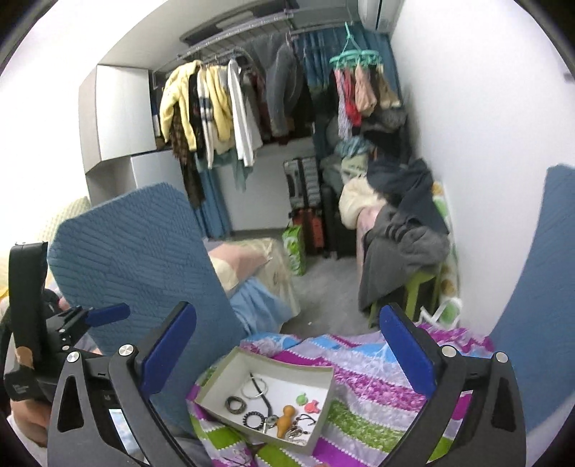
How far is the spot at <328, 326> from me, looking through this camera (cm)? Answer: 115.0cm
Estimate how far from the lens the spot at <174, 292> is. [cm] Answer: 40.3cm
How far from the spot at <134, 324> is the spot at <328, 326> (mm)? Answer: 1039mm
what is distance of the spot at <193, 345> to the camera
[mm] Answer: 425mm
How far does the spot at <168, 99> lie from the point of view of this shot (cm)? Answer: 119.2cm
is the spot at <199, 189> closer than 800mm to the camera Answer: no
